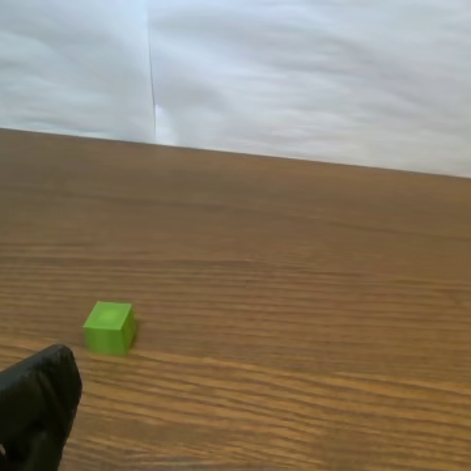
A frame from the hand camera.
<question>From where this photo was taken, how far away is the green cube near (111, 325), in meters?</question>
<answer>0.301 meters from the camera.</answer>
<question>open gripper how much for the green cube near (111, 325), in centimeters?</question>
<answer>It's about 3.7 centimeters across.</answer>
